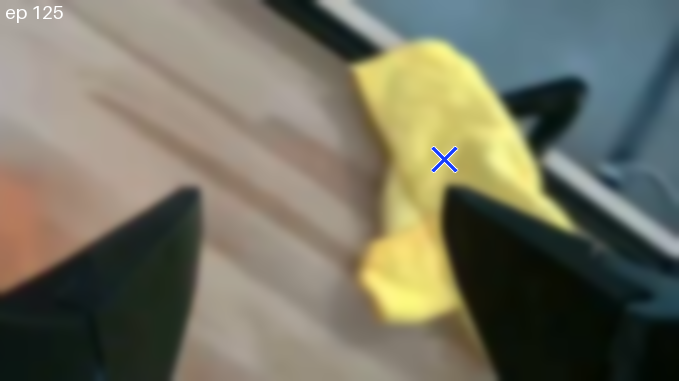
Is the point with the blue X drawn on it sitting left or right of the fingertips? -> Right
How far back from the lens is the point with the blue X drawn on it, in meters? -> Approx. 0.374 m
